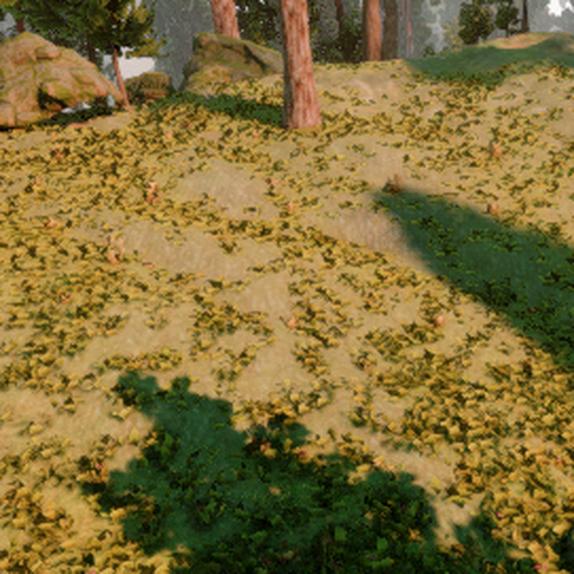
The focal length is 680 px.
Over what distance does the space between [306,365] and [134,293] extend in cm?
473

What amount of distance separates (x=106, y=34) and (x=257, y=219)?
73.6ft

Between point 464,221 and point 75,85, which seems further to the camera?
point 75,85

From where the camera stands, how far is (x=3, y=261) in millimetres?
18094

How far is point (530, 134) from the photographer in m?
29.8

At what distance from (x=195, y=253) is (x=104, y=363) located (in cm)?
532

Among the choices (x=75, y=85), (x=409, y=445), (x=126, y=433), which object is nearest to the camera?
(x=126, y=433)

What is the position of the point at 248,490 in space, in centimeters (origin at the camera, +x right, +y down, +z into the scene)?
(-79, 393, 1349)

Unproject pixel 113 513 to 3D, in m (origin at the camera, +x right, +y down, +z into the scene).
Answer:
(-3.23, 4.13, 12.57)

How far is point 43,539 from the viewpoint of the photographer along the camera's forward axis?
12005mm

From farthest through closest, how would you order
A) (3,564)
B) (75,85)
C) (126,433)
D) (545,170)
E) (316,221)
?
(75,85) → (545,170) → (316,221) → (126,433) → (3,564)

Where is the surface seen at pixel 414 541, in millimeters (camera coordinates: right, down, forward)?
(2306, 4670, 13090)

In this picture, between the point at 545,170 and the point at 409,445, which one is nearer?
the point at 409,445

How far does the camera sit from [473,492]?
14.2 meters

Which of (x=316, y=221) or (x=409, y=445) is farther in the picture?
(x=316, y=221)

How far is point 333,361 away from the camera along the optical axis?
1720cm

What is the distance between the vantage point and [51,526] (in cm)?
1210

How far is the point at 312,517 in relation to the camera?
13150 mm

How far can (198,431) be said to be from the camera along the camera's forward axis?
14.4m

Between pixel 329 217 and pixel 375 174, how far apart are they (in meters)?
3.65

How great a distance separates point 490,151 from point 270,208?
10.8 metres

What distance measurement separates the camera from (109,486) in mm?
13102

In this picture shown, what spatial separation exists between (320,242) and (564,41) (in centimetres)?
2513
